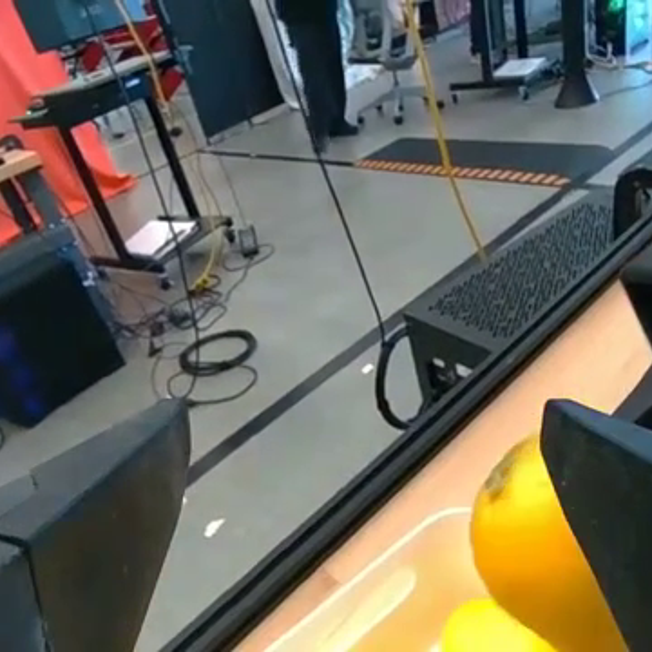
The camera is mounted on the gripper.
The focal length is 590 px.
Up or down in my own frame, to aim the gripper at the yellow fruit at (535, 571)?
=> Down.
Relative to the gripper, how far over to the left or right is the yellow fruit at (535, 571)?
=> Right by 3.8 centimetres.
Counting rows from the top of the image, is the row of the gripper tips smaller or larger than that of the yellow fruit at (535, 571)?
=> Smaller.
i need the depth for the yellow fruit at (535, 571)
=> 13.1 centimetres.
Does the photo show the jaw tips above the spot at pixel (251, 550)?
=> Yes.
